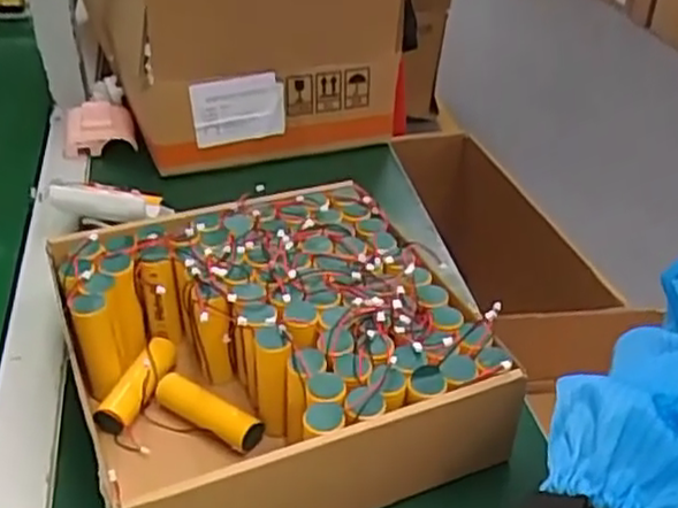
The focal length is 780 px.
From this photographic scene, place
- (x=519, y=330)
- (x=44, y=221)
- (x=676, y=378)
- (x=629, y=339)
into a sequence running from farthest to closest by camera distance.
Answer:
(x=519, y=330) > (x=44, y=221) > (x=629, y=339) > (x=676, y=378)

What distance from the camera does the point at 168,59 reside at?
90.6 centimetres

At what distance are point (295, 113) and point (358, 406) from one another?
0.414 metres

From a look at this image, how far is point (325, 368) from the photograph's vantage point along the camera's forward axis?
436 mm

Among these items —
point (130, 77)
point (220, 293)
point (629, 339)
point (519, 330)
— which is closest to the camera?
point (629, 339)

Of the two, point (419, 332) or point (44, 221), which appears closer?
point (419, 332)

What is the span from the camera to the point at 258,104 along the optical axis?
2.426 feet

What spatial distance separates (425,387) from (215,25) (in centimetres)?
53.9

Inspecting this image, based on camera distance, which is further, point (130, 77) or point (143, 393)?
point (130, 77)

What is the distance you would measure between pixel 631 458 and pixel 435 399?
0.109 metres

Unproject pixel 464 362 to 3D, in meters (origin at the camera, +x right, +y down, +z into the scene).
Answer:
(0.070, 0.061, 0.432)

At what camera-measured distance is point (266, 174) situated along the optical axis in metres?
0.789

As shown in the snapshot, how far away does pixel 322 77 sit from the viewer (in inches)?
29.55

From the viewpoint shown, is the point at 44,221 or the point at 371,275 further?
the point at 44,221

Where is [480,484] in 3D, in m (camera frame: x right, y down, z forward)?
(0.085, 0.138, 0.458)

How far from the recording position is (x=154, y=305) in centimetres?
52.4

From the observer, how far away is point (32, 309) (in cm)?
59.2

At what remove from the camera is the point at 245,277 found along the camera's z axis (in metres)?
0.498

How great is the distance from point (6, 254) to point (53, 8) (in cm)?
24.3

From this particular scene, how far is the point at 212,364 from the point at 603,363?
56.4 cm

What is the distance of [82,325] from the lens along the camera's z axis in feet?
1.546

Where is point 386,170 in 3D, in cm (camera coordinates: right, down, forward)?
(5.0, -8.8, 83.3)

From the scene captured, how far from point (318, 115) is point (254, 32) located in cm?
14.6
